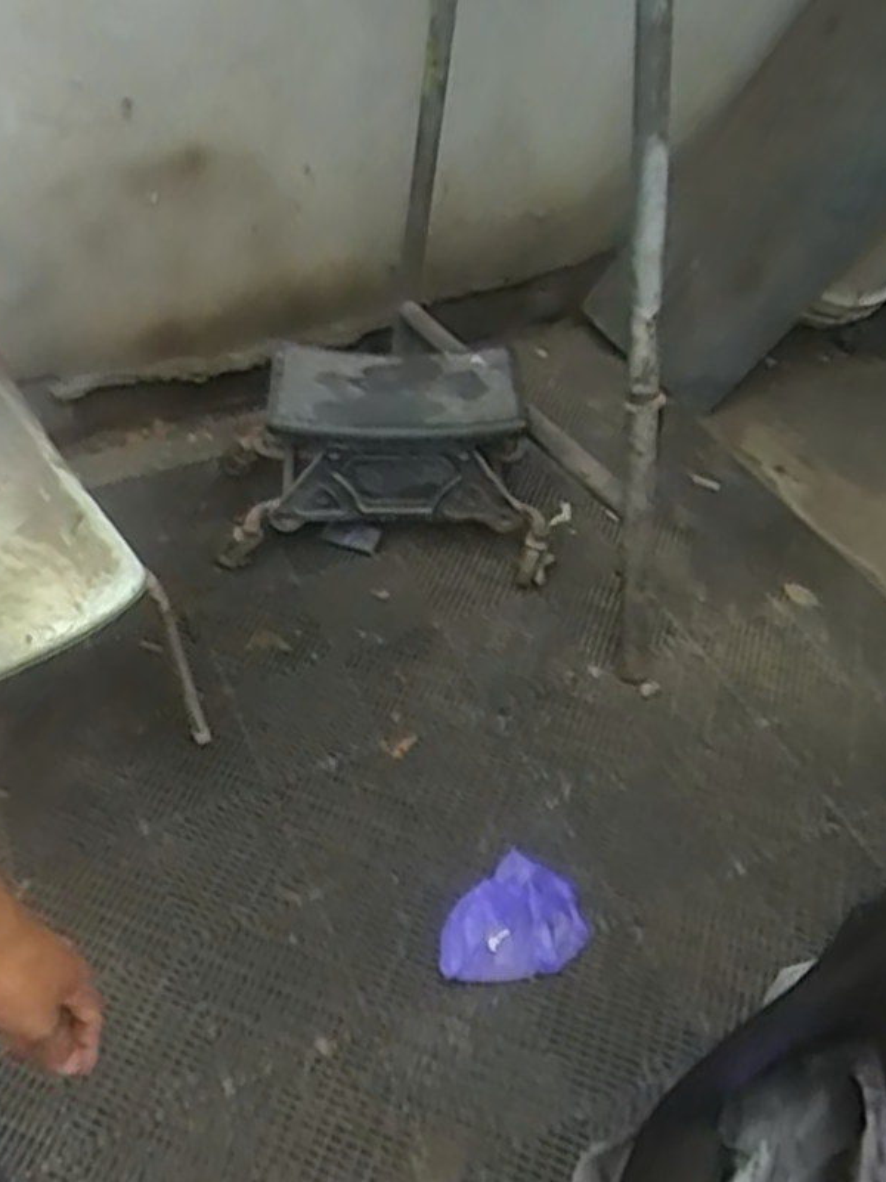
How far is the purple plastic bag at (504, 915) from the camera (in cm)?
140.4
